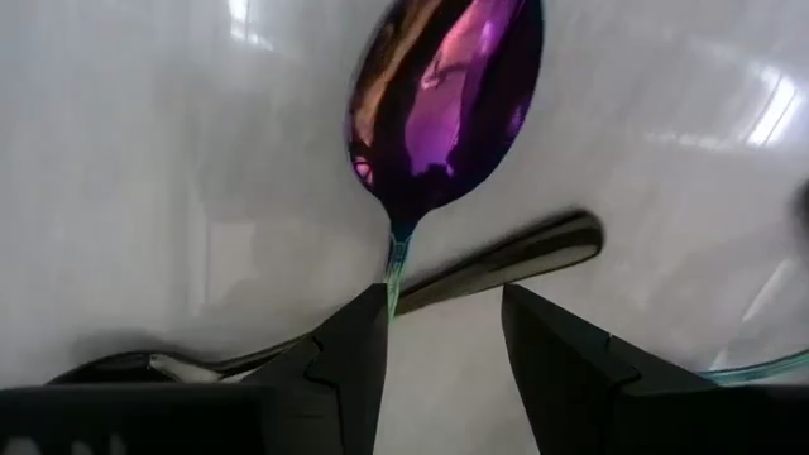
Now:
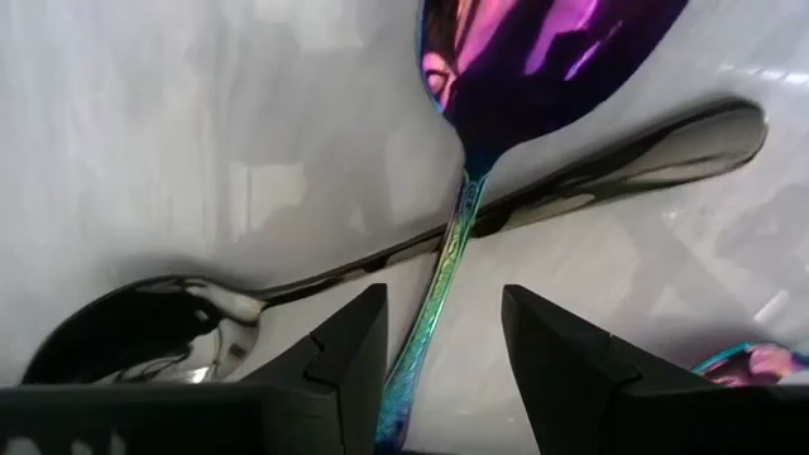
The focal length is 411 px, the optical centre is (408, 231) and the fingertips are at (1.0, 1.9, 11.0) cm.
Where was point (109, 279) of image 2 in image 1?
[72, 357]
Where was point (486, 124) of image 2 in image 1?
[404, 193]
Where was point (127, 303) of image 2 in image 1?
[91, 377]
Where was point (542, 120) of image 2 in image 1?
[446, 190]
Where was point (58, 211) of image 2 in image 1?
[38, 283]
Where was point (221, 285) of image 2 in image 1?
[181, 358]
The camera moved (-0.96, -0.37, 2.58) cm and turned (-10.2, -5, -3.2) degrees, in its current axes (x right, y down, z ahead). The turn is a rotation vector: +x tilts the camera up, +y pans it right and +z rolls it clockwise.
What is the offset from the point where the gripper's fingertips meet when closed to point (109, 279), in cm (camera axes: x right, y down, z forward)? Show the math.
In image 1: (72, 357)
Lens distortion: small
Corrected for the turn = (72, 357) rotated by (10.2, 5, 3.2) degrees = (133, 259)
Shift in x = 133 - 109 = 24 px
Pixels from centre = 133 - 408 = -275 px
Depth = (focal length * move right - pixels from centre * move ahead) / shift = (411 * (-0.96) - (-275) * 2.58) / 24 = (-394.56 - (-709.5)) / 24 = 314.94 / 24 = 13.1 cm
Right of the camera ~ -9.7 cm
Down from the camera ~ 1.6 cm
From the fingertips = (right, down, depth) - fingertips = (-9.7, 1.6, 13.1) - (1.0, 1.9, 11.0) = (-10.7, -0.3, 2.1) cm
Would closing now pinch that exact spot? no
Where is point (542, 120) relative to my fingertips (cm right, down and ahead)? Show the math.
In image 1: (446, 190)
Lens distortion: small
Corrected for the turn = (446, 190) rotated by (10.2, 5, 3.2) degrees = (489, 116)
Shift in x = 489 - 542 = -53 px
Pixels from centre = 489 - 408 = 81 px
Depth = (focal length * move right - pixels from centre * move ahead) / shift = (411 * (-0.96) - 81 * 2.58) / (-53) = (-394.56 - 208.98) / (-53) = -603.54 / (-53) = 11.4 cm
Right of the camera = (x - centre x) * depth / focal length = (542 - 408) * 11.4 / 411 = 3.7 cm
Down from the camera = (y - centre y) * depth / focal length = (120 - 231) * 11.4 / 411 = -3.1 cm
From the fingertips = (right, down, depth) - fingertips = (3.7, -3.1, 11.4) - (1.0, 1.9, 11.0) = (2.7, -5.0, 0.4) cm
Would closing now pinch that exact spot? no
